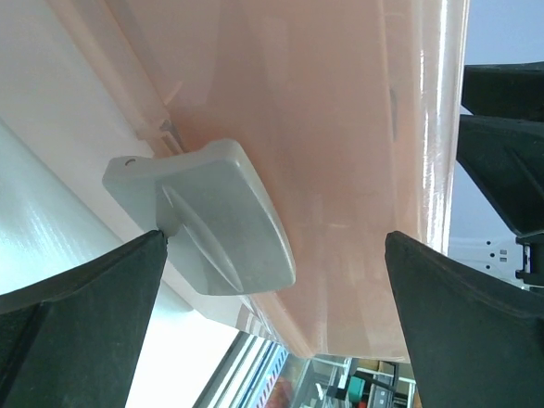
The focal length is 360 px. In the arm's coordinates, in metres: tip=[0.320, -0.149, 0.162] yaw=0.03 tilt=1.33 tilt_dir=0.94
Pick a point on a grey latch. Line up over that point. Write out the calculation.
Grey latch: at (216, 218)
Where the gripper would land: (37, 222)
Error right in the image ≈ -0.026 m, after correcting for the viewing angle (in raw pixels, the point is right of the landing spot)
Error up in the image ≈ 0.008 m
Image right, in the arm's axes = (cos(yaw), sin(yaw)) = (cos(0.03), sin(0.03)) = (1.000, 0.030)
Image up, in the arm's axes = (-sin(yaw), cos(yaw)) = (-0.030, 1.000)
Move = error right · image right + error up · image up = -0.026 · (1.000, 0.030) + 0.008 · (-0.030, 1.000) = (-0.026, 0.007) m
Goal = tip + move = (0.320, -0.149) + (-0.026, 0.007) = (0.294, -0.142) m
Distance to move = √((-0.026)² + 0.007²) = 0.027 m
Lined up before the move (within 0.02 m)? 0.027 ≥ 0.02, so no
